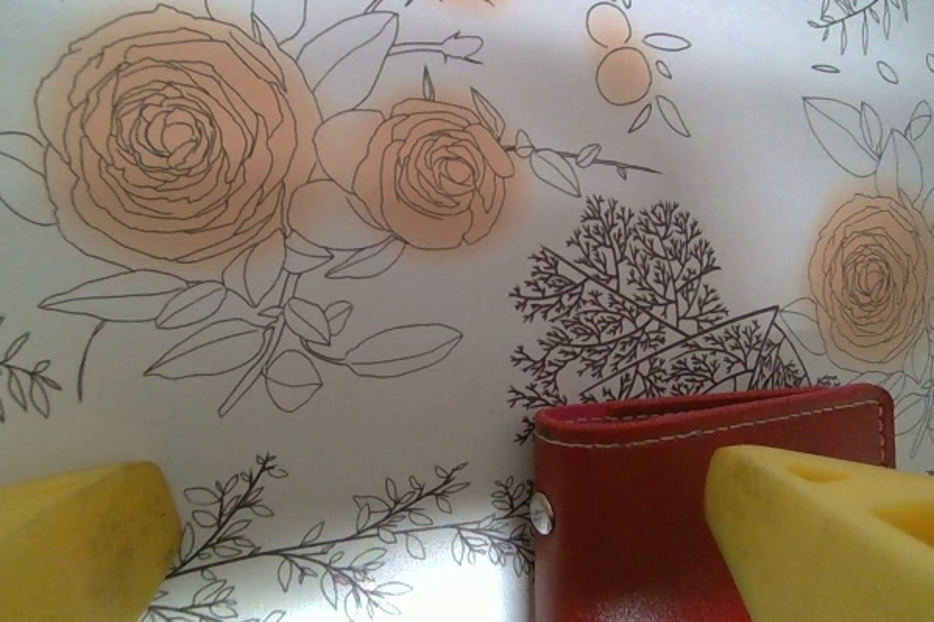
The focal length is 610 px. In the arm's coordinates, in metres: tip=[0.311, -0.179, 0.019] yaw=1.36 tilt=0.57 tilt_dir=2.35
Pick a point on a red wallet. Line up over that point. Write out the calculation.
Red wallet: pixel (627, 551)
Spot straight below the gripper: (428, 448)
Gap right in the image ≈ 0.029 m
Gap up in the image ≈ -0.015 m
Image right, in the arm's axes = (cos(yaw), sin(yaw)) = (cos(1.36), sin(1.36)) = (0.209, 0.978)
Image up, in the arm's axes = (-sin(yaw), cos(yaw)) = (-0.978, 0.209)
Move = gap right × image right + gap up × image up = 0.029 × (0.209, 0.978) + (-0.015) × (-0.978, 0.209) = (0.021, 0.025) m
Goal = tip + move = (0.311, -0.179) + (0.021, 0.025) = (0.332, -0.154) m
Distance to move = √(0.021² + 0.025²) = 0.033 m
Lined up before the move (within 0.02 m)? 0.033 ≥ 0.02, so no
